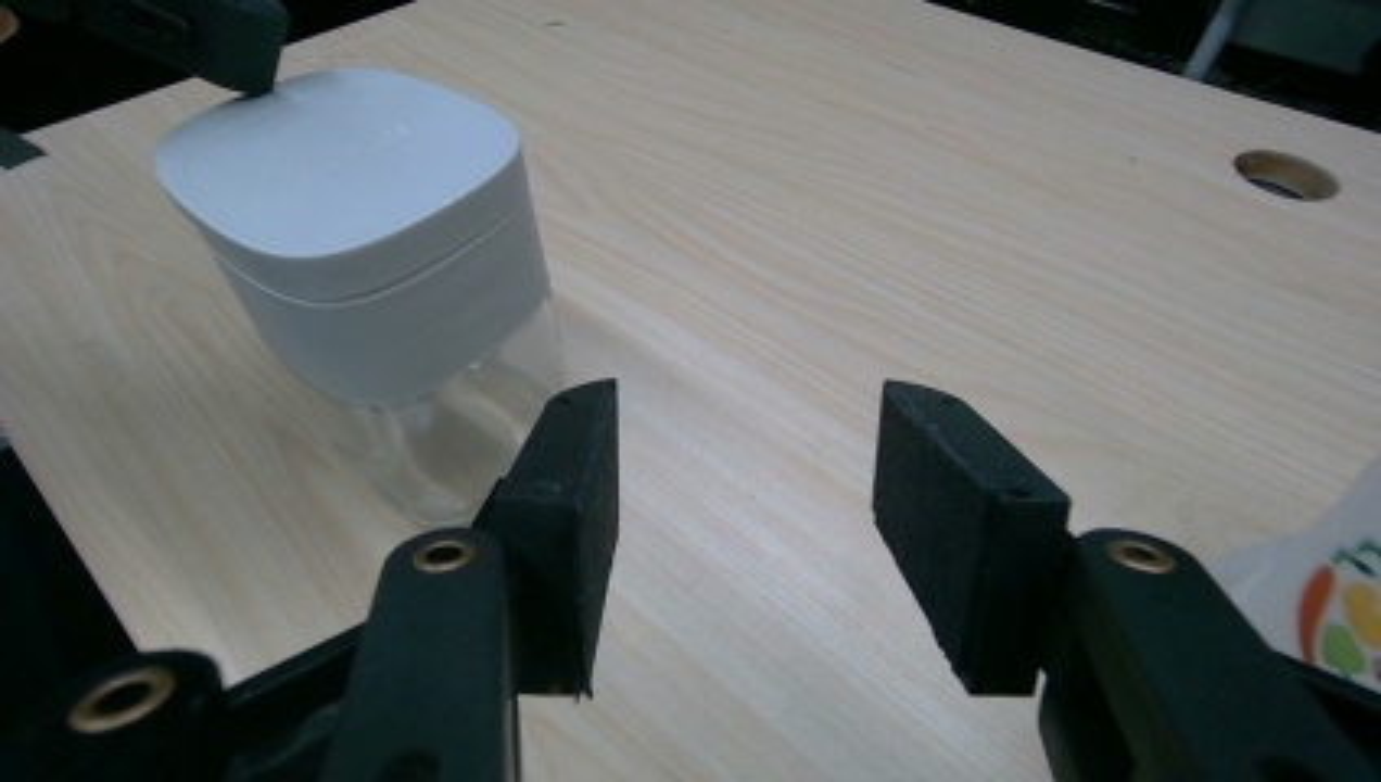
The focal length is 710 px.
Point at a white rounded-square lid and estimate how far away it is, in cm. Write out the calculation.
Position in the image: (337, 177)
Edges: (204, 232), (507, 120)
Size in pixels = sqrt((507 - 204)^2 + (232 - 120)^2) = 323 px
Physical size: about 7.5 cm
Distance = focal length * physical size / size in pixels = 710 * 7.5 / 323 = 16.5 cm
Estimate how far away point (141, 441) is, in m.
0.259
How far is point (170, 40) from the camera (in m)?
0.173
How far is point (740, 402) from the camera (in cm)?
27.2
